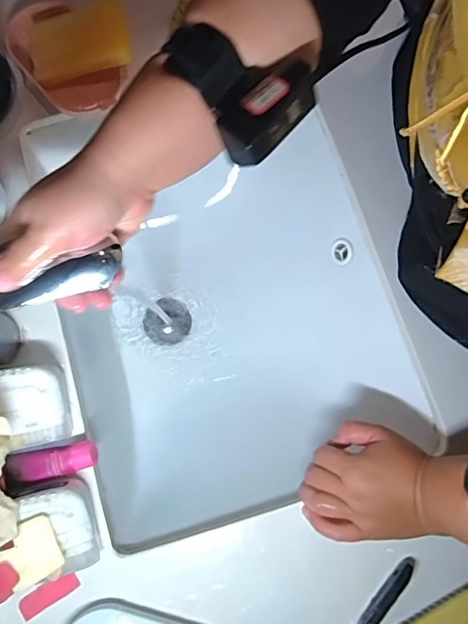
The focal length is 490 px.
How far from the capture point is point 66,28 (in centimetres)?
49.7

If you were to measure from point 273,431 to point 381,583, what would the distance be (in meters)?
0.185

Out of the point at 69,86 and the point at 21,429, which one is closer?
the point at 21,429

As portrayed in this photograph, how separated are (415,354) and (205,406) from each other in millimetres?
252

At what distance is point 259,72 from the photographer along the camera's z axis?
30.5 cm

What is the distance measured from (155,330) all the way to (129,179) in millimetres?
346

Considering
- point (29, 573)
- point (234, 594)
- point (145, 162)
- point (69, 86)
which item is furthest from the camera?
point (69, 86)

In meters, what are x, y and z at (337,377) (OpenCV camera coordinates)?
(0.115, 0.072, 0.559)

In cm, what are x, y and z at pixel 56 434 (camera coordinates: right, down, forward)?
(-16.1, 11.0, 43.5)

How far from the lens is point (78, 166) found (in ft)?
0.994

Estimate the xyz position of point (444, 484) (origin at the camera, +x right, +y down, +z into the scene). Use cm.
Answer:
(16.3, 13.5, 39.7)

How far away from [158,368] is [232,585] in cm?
26.6

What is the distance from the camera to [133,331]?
0.630 meters

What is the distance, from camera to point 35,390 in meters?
0.425

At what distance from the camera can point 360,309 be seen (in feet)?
1.797

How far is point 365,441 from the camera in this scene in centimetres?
45.8

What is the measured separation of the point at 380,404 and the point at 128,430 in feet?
0.949

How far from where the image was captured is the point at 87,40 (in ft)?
1.606

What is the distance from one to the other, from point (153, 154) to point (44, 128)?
0.969ft

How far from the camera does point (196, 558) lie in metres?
0.448

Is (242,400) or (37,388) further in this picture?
(242,400)

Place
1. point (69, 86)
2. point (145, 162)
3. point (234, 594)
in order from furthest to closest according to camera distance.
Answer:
point (69, 86) > point (234, 594) > point (145, 162)

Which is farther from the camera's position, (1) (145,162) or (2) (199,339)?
(2) (199,339)
